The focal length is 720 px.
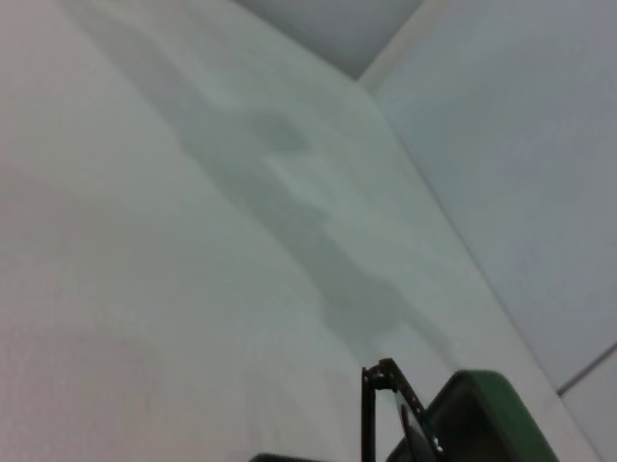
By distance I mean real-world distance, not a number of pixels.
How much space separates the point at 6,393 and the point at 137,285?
7.5 cm

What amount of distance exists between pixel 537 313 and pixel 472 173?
13.0 cm

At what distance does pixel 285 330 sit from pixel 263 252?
0.049 metres

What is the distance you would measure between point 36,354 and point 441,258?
1.127 feet

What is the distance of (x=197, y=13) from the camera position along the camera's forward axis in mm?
532

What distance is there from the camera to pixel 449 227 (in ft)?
1.886

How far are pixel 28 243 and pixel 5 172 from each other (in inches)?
1.34

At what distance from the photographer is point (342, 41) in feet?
2.299

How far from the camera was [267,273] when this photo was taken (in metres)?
0.338

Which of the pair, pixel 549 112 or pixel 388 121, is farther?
pixel 388 121

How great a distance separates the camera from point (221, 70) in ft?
1.582

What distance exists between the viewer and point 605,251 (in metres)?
0.480

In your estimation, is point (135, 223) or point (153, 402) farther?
point (135, 223)

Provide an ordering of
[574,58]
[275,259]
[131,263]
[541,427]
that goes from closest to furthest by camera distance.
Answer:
[131,263] → [275,259] → [541,427] → [574,58]

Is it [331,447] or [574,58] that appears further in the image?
[574,58]

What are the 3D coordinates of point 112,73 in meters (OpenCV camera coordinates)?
(-0.100, -0.080, 0.372)

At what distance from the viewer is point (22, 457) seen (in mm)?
190

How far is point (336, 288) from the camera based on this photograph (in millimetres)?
375

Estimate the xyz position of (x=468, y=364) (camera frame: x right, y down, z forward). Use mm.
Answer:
(92, 76, 418)

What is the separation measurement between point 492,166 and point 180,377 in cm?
37.9

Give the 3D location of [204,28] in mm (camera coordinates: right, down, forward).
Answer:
(-74, -145, 518)

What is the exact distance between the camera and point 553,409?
0.456 meters

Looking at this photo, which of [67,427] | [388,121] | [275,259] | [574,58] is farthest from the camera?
[388,121]
